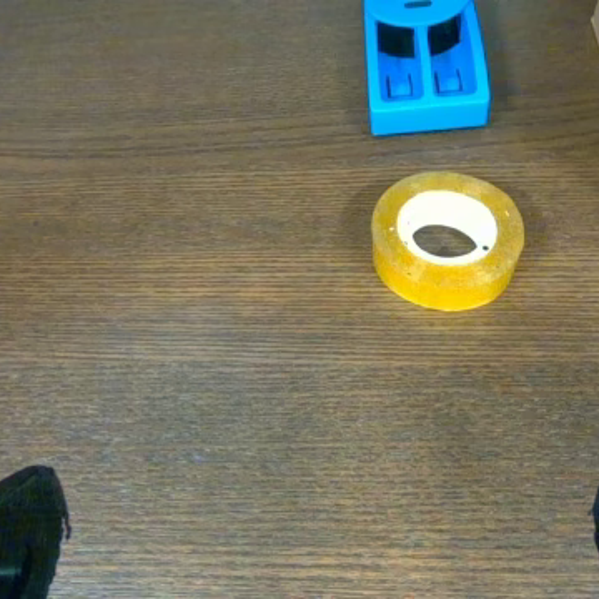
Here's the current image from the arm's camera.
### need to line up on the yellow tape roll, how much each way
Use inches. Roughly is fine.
Right: 2 inches and up: 1 inch

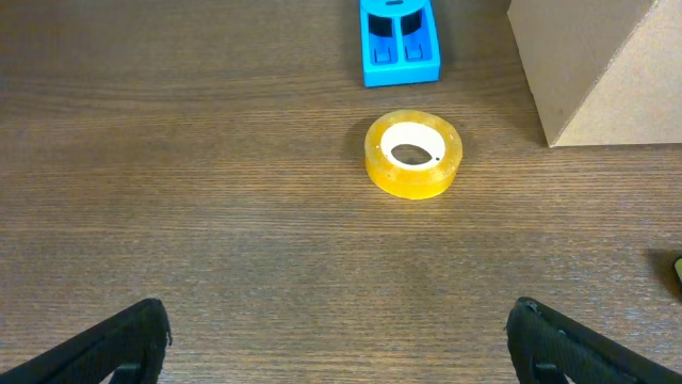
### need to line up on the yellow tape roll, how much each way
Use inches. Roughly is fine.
Right: 2 inches and up: 1 inch

